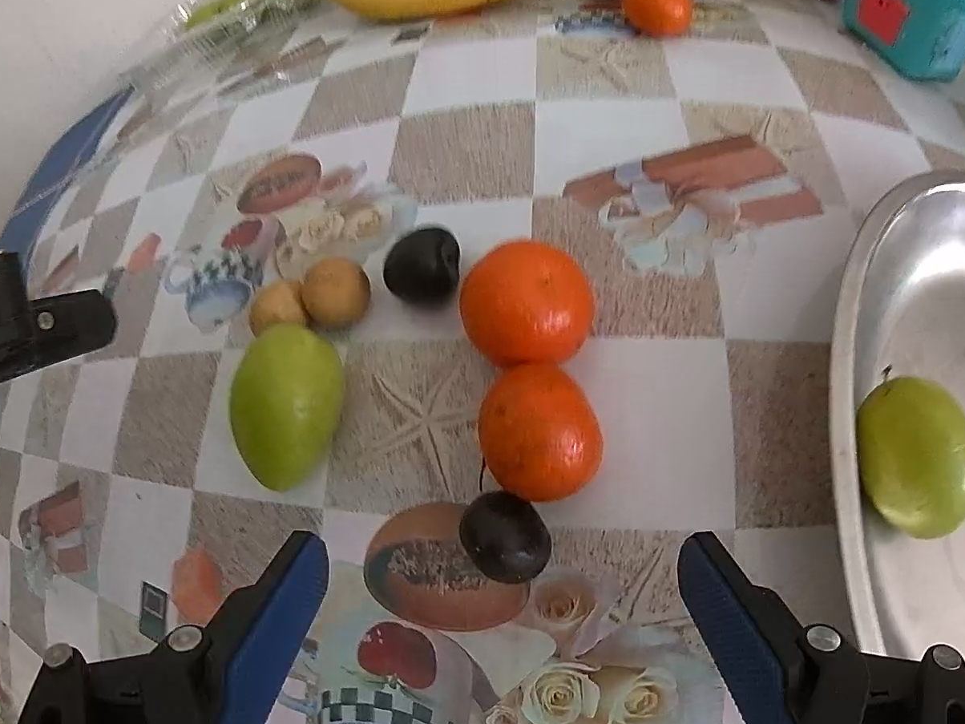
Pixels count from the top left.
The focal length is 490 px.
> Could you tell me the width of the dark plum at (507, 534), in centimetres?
2.1 cm
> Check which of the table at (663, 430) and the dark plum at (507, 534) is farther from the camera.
the table
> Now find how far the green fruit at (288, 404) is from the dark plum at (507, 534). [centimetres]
7.5 cm
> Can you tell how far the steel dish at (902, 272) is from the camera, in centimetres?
12.9 cm
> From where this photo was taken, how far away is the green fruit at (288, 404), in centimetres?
13.8 cm
